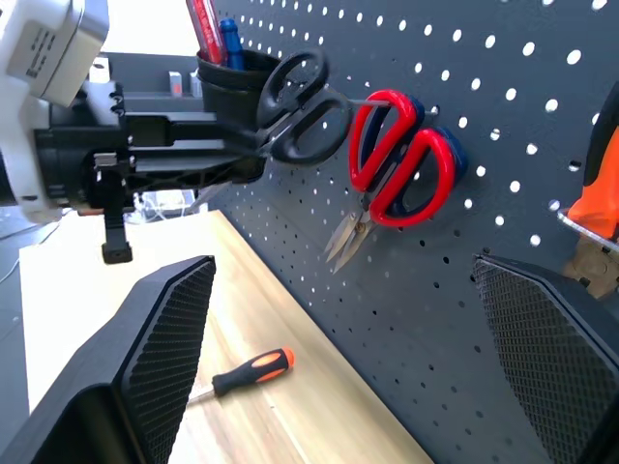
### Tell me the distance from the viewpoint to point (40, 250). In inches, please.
Roughly 20.7 inches

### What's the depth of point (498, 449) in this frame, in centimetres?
Roughly 27.6 centimetres

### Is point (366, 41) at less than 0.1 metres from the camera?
No

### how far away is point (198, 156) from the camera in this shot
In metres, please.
Roughly 0.198 metres

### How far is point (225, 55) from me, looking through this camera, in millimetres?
Roughly 324 millimetres

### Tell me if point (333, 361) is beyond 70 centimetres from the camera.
No

